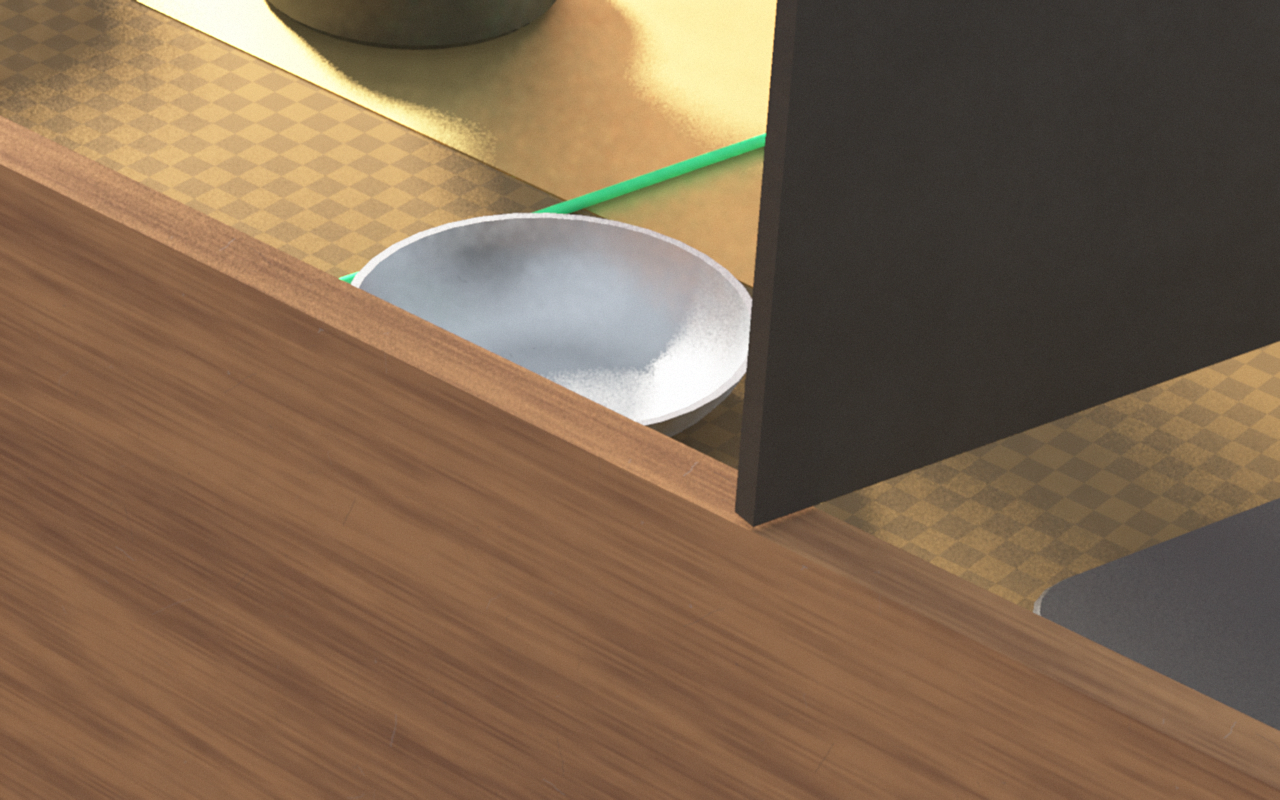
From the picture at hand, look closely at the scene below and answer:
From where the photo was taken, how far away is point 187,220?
3.869ft

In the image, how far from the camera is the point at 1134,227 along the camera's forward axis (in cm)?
109.2

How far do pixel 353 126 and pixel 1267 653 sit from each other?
0.435m

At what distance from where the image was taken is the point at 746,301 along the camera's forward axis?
137.8 cm

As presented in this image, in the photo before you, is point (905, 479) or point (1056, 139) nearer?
point (1056, 139)

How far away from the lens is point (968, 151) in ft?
3.413

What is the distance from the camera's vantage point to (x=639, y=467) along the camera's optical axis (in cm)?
108.6

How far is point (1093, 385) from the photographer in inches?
43.85

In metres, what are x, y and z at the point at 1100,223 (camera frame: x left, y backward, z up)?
(-0.120, -1.083, 0.046)

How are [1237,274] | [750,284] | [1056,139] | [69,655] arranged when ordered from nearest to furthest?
1. [1056,139]
2. [1237,274]
3. [69,655]
4. [750,284]

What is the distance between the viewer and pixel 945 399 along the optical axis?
1081mm

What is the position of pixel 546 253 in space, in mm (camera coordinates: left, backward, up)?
(32, -1418, 50)

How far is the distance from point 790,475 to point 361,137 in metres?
0.498

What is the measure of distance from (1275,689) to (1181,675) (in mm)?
28

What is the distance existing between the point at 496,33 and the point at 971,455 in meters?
0.315

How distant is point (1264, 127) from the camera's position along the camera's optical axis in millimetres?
1104

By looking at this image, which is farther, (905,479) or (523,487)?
(905,479)

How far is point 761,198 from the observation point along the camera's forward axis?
101.6 cm

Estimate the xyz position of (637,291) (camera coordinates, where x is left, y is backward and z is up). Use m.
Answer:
(0.001, -1.411, 0.037)

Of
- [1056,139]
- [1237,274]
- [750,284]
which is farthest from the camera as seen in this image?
[750,284]

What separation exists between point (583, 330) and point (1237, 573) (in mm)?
245

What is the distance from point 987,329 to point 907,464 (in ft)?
0.135
